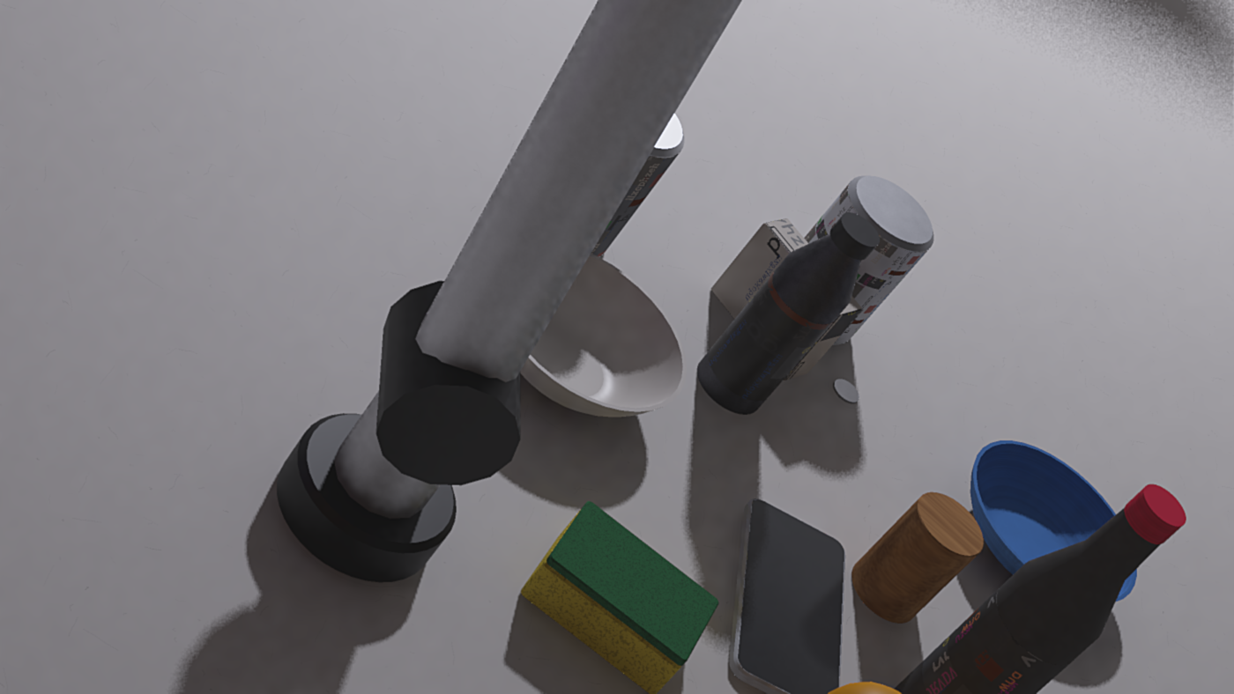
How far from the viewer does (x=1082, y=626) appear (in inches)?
48.83

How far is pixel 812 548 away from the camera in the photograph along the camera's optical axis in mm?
1393

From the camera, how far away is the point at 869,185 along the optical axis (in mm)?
1540

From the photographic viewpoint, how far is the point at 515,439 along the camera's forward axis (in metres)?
1.113

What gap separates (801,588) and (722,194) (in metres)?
0.394

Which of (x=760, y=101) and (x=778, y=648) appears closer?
(x=778, y=648)

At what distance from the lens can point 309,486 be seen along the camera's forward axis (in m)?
1.155

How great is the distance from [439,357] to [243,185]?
0.309 metres

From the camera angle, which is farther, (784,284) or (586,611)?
(784,284)

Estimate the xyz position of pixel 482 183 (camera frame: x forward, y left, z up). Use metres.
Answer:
(1.487, 0.093, 0.113)

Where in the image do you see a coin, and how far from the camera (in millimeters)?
(845, 391), 1548 millimeters

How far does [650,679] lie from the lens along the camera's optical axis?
1227 mm

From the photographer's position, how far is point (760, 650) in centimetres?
129.8

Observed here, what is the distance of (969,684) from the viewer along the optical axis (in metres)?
1.281

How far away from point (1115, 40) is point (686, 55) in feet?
4.601

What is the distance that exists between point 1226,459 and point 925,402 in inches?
13.26

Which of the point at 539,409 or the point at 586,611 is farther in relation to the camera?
the point at 539,409

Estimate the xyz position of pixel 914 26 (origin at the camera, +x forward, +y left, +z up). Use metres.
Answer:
(2.029, -0.280, 0.302)
